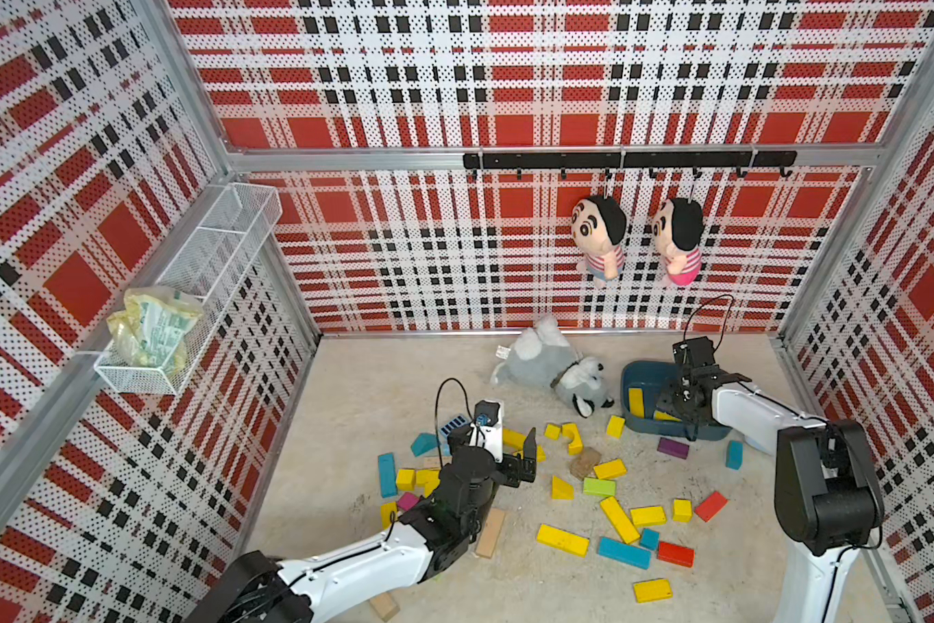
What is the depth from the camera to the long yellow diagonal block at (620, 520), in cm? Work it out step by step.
Edge pixels: (605, 499), (634, 542)
True size ≈ 9.1 cm
Apparent size = √((634 - 605)² + (542 - 499)²) = 52 px
Focal length ≈ 500 px
Depth = focal length · true size / apparent size = 500 · 9.1 / 52 = 87.5 cm
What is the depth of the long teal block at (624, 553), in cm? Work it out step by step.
Edge pixels: (597, 546), (652, 560)
True size ≈ 9.7 cm
Apparent size = √((652 - 597)² + (560 - 546)²) = 57 px
Depth = focal length · true size / apparent size = 500 · 9.7 / 57 = 85.1 cm
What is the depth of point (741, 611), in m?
0.83
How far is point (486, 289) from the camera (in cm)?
120.0
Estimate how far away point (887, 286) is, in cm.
93.7
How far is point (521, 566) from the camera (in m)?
0.88
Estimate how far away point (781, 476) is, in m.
0.57
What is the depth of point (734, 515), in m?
0.94
